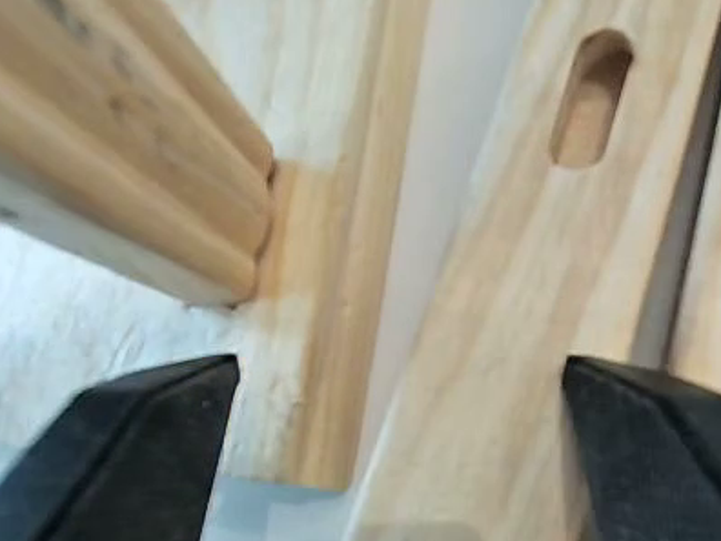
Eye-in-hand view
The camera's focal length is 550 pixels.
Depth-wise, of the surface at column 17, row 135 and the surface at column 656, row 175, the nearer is the surface at column 17, row 135.
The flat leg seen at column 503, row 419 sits 95 millimetres from the camera.
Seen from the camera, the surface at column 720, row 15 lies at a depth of 112 millimetres.
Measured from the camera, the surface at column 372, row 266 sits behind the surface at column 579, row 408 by 42 millimetres.
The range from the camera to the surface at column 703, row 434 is 60 millimetres.
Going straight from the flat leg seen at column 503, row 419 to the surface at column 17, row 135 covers 83 millimetres.
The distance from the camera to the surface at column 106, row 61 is 87 millimetres.
